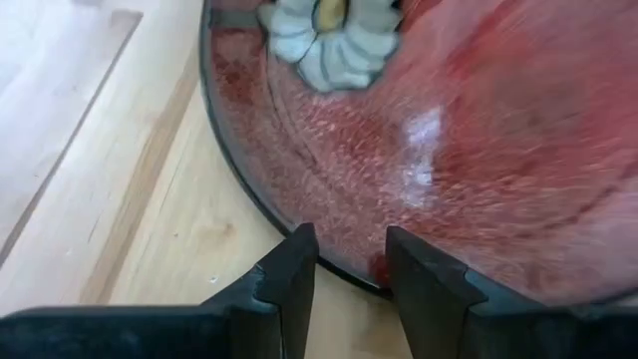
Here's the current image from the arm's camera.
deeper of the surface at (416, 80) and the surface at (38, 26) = the surface at (38, 26)
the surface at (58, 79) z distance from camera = 0.144 metres
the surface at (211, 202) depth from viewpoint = 0.123 metres
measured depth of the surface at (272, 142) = 0.125 metres
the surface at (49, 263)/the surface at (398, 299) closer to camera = the surface at (398, 299)
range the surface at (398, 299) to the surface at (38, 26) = 0.204 metres
